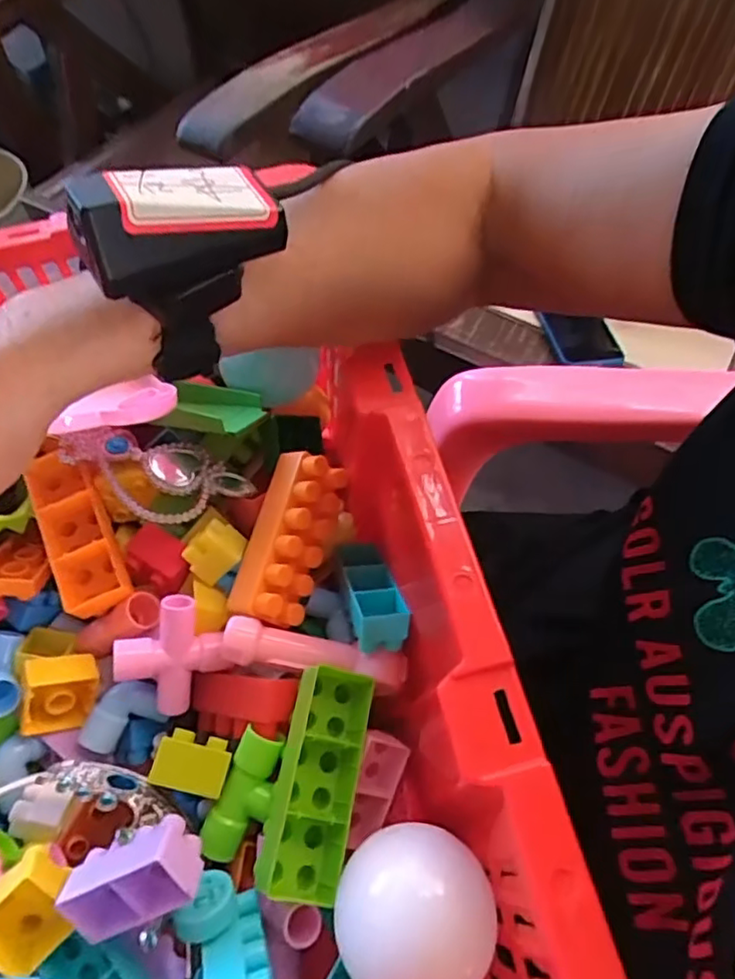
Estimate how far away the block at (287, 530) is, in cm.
31.5
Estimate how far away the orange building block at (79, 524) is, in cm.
32.4
